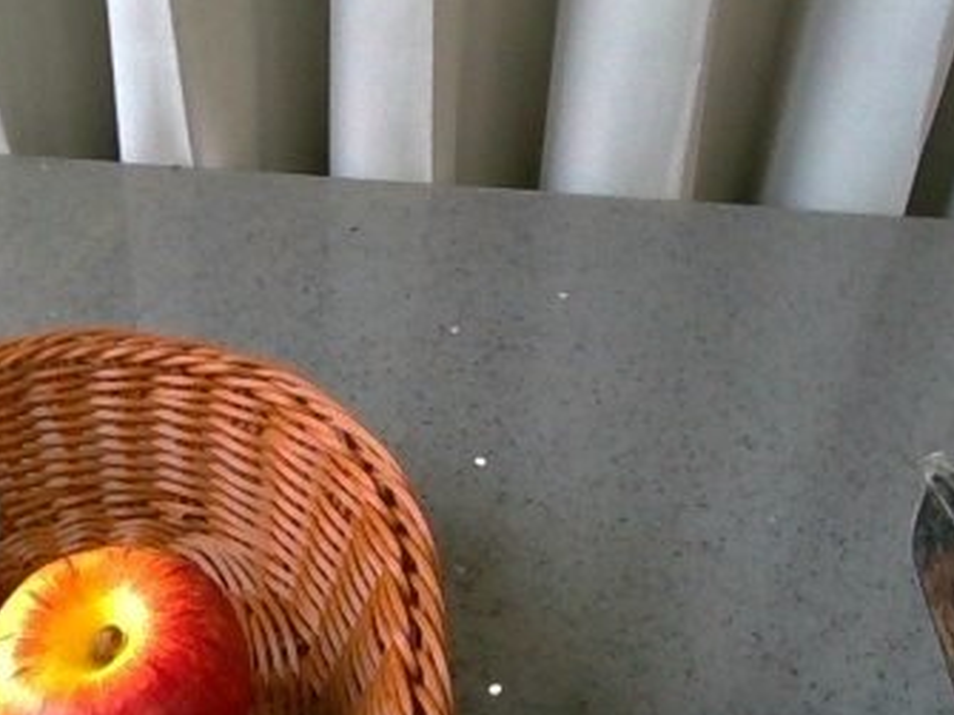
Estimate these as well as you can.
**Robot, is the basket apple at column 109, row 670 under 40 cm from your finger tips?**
yes

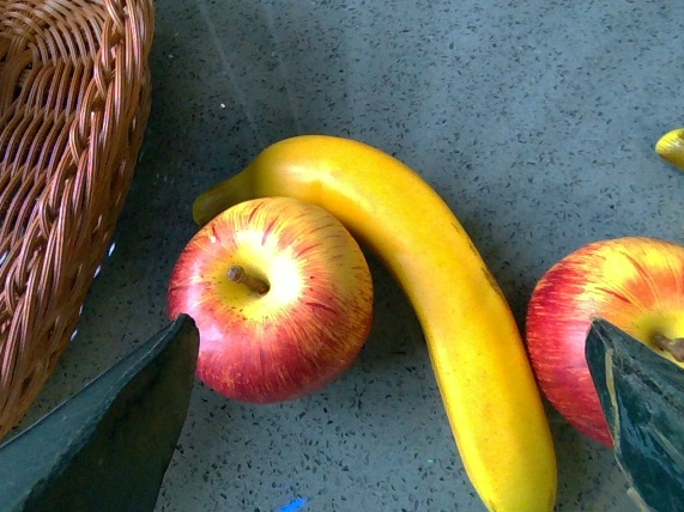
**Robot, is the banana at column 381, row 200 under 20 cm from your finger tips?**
yes

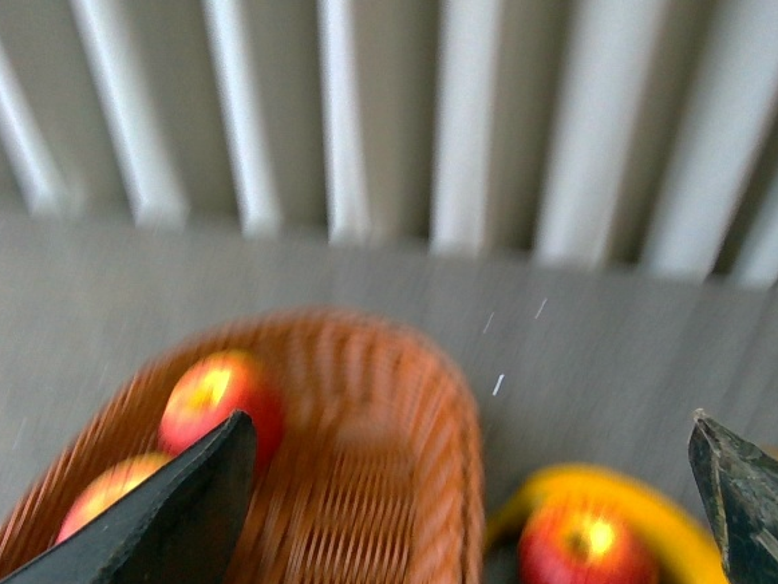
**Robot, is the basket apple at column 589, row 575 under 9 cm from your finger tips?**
no

